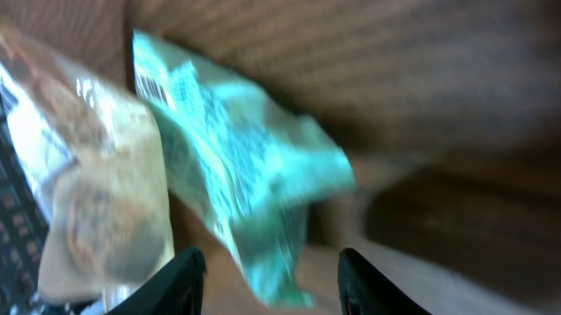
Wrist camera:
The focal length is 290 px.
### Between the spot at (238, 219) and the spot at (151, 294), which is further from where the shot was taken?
The spot at (238, 219)

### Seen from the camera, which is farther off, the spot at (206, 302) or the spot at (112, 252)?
The spot at (206, 302)

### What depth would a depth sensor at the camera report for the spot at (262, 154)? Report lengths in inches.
3.2 inches

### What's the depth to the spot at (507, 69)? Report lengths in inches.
2.5 inches

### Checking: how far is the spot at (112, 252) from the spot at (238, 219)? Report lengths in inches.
2.8 inches

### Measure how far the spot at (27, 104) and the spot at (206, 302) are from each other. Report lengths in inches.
6.9 inches

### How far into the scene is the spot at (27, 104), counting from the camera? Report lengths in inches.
4.9 inches

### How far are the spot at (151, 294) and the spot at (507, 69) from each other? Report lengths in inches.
3.6 inches

